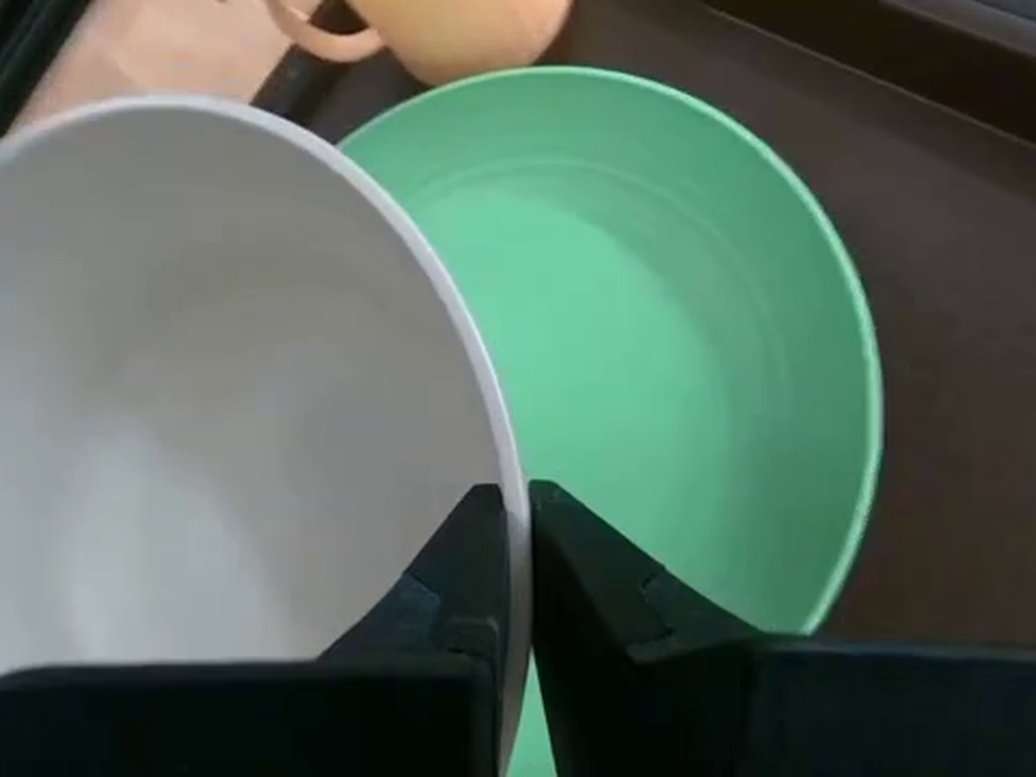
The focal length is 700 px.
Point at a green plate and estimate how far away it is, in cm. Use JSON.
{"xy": [633, 236], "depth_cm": 25.6}
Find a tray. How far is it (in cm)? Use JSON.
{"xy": [935, 104], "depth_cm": 22.8}
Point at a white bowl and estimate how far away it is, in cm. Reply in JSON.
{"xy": [154, 428], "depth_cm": 18.6}
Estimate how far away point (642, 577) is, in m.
0.071
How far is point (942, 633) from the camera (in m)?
0.201
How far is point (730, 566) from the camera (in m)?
0.221
